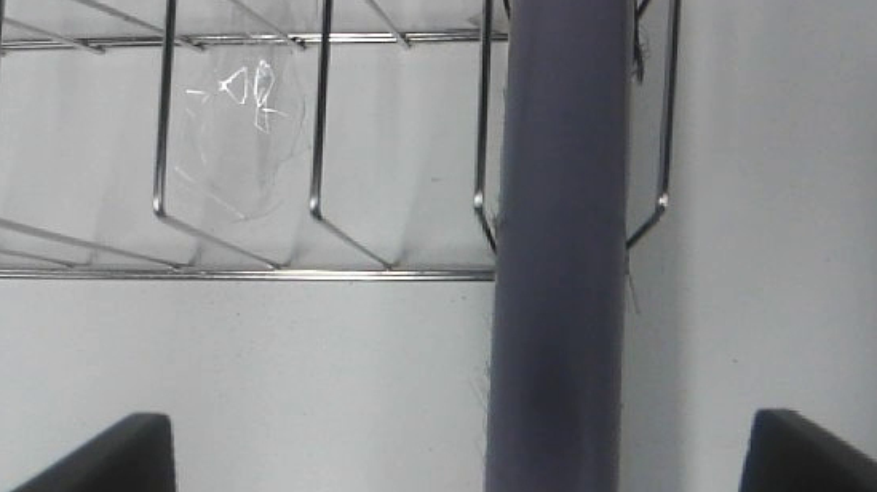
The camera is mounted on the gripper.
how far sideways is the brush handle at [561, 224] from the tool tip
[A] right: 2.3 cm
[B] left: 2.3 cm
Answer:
[A]
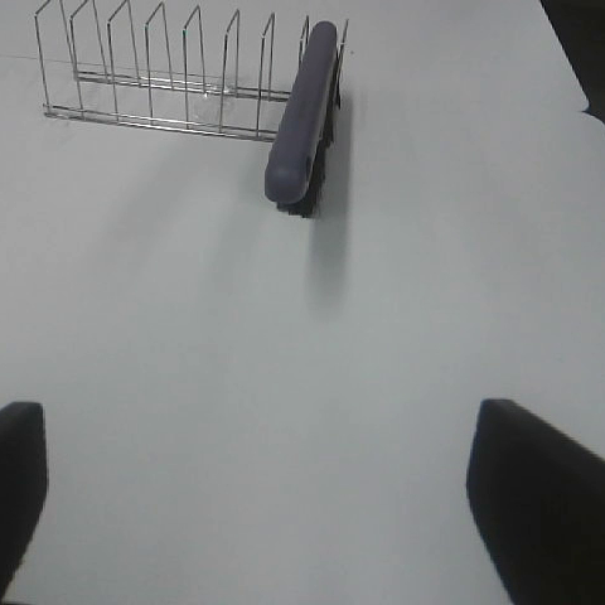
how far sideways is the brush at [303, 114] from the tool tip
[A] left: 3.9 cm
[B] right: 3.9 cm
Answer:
[B]
